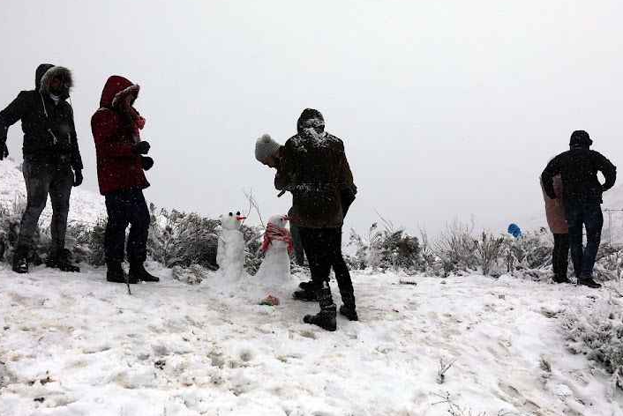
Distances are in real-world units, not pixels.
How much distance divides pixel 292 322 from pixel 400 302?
59.8 inches

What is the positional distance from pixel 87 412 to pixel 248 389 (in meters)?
0.86

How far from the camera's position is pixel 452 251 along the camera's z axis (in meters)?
7.12

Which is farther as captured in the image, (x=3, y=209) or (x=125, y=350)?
(x=3, y=209)

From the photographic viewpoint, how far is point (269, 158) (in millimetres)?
4416

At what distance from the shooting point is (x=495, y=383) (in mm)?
2799

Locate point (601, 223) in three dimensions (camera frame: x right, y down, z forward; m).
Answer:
(4.21, 0.22, 5.40)

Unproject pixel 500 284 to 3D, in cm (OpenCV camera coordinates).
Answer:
(292, 118, 572)

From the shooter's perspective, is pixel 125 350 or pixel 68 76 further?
pixel 68 76

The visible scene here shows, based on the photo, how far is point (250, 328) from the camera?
3262 mm

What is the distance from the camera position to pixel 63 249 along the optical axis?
4312mm

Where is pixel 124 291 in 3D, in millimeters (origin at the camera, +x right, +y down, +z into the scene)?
(-1889, 843, 3682)

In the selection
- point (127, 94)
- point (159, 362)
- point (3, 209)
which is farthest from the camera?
point (3, 209)

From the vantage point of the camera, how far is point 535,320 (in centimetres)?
386

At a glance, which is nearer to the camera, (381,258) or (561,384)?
(561,384)

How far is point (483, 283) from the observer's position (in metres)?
5.79

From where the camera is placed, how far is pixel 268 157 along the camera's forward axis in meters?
4.41

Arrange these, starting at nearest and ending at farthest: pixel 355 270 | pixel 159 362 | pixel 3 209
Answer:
pixel 159 362 < pixel 3 209 < pixel 355 270

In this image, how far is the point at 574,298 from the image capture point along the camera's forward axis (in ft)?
14.7

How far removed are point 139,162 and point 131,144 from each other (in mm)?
312

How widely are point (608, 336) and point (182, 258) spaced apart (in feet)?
16.6

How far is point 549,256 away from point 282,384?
6.38 m

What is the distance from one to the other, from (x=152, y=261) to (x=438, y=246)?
5.31 meters
